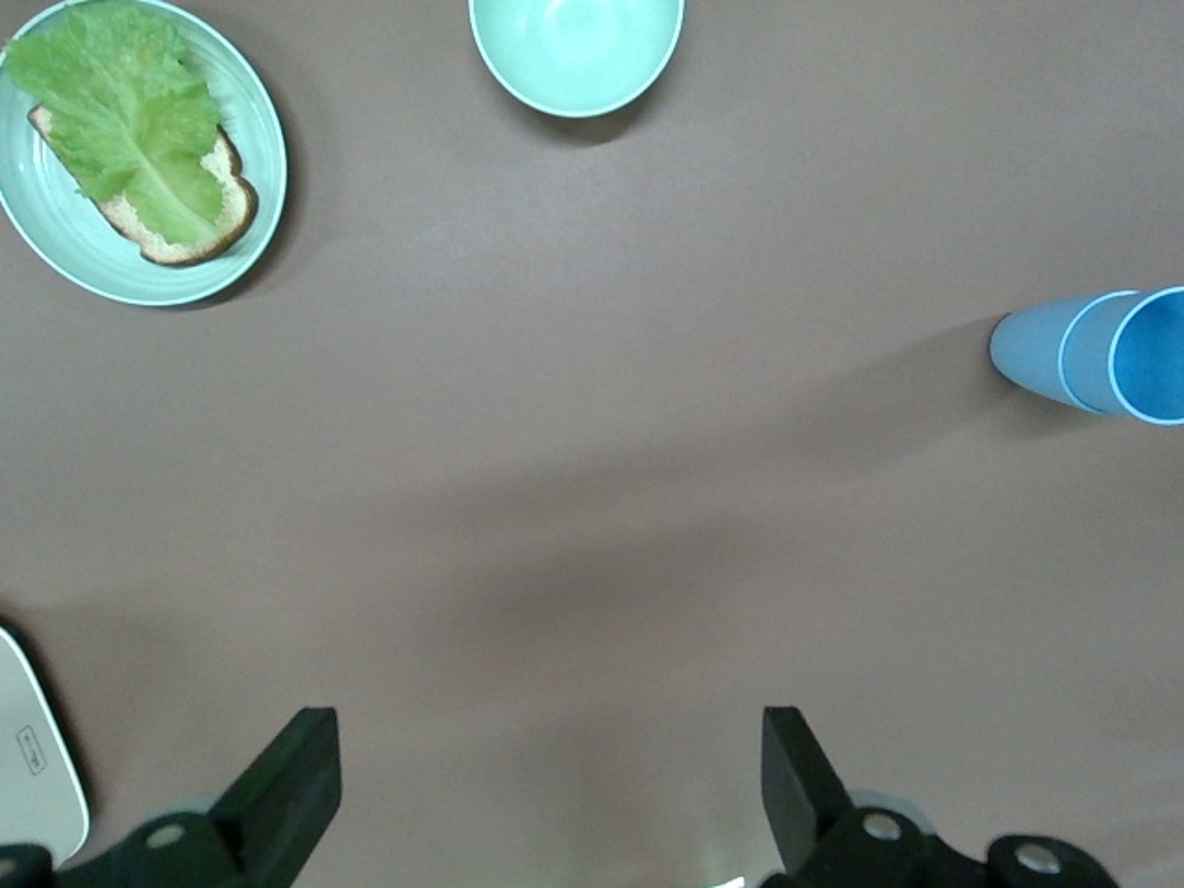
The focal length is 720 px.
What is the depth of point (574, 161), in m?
0.513
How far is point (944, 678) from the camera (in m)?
0.605
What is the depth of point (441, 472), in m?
0.557
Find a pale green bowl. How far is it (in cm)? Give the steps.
Position in the image: (574, 56)
Endpoints: (485, 59), (668, 59)
Span in the image = 668 - 485 = 183 px
True span ~ 11.8 cm
Depth = focal length * true span / span in the image = 720 * 11.8 / 183 = 46.4 cm
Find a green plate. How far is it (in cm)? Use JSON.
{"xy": [63, 226], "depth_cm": 50.3}
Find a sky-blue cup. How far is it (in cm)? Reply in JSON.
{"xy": [1129, 361], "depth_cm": 47.5}
